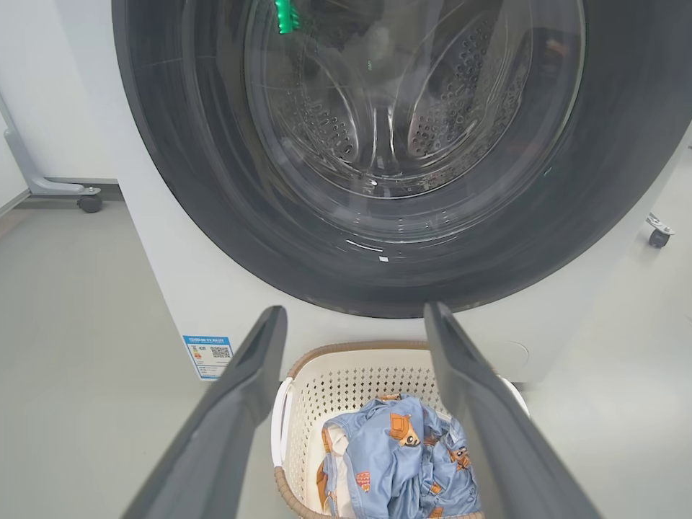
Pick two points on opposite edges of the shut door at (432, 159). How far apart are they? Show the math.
Real span: about 46.5 cm
Edges: (152, 159), (666, 159)
Apparent span = 666 - 152 = 514 px
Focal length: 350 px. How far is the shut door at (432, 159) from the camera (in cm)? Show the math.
Depth = focal length * real span / apparent span = 350 * 46.5 / 514 = 31.7 cm
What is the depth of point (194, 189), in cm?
34.0
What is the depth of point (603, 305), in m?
0.794
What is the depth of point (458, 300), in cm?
41.6
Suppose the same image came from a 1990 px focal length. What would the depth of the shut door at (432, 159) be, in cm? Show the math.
Depth = focal length * real span / apparent span = 1990 * 46.5 / 514 = 180.0 cm
